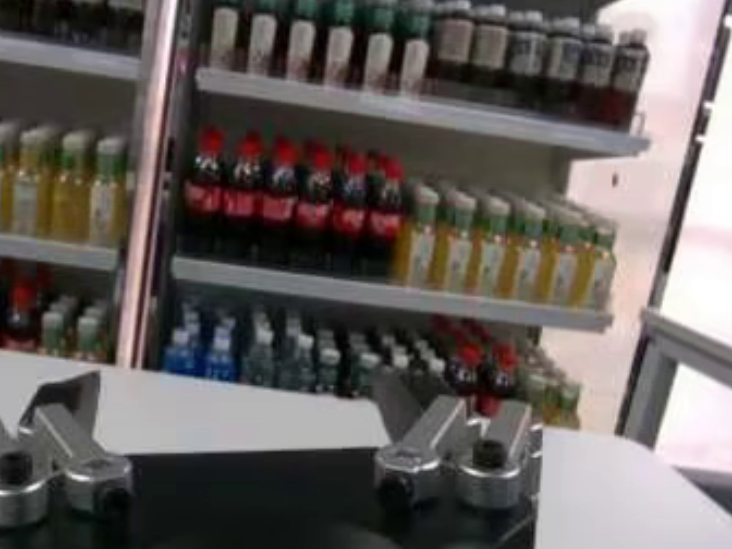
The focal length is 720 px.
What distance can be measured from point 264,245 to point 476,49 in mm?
559

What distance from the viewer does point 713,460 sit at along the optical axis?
99.32 inches

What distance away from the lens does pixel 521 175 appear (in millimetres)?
1807

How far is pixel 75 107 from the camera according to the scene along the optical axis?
5.008 ft

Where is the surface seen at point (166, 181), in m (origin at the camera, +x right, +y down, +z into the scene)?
(-0.355, -0.165, 1.230)

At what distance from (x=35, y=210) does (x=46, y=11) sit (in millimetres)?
374

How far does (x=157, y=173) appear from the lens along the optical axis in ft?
3.934

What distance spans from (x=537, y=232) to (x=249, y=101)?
2.207 ft

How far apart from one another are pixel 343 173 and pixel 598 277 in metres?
0.552

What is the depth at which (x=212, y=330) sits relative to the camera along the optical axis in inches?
58.87

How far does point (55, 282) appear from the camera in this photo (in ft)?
4.889

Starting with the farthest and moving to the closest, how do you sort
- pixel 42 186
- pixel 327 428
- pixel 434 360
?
pixel 434 360, pixel 42 186, pixel 327 428

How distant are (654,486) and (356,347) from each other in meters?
0.987

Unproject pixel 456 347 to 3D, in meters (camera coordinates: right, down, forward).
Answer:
(0.183, 0.153, 1.547)

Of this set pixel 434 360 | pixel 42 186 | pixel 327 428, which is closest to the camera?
pixel 327 428

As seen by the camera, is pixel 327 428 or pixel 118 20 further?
pixel 118 20

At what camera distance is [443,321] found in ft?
5.556

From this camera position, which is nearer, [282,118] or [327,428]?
[327,428]

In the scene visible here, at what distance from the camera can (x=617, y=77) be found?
4.875 ft

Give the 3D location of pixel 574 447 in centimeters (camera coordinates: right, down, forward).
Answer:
(15.9, 13.5, 58.9)

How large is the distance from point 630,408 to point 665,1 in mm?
1110

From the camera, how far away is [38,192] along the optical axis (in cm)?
128.2
